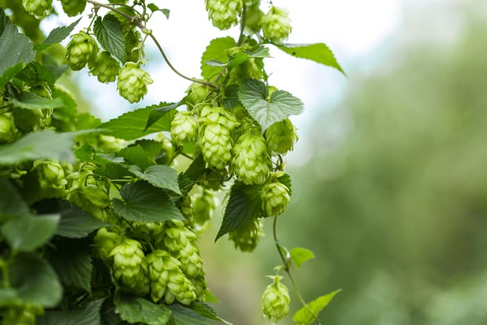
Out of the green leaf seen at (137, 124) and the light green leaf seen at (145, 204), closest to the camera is the light green leaf.
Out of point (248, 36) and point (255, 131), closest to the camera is point (255, 131).
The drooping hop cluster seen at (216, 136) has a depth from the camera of 58.9 centimeters.
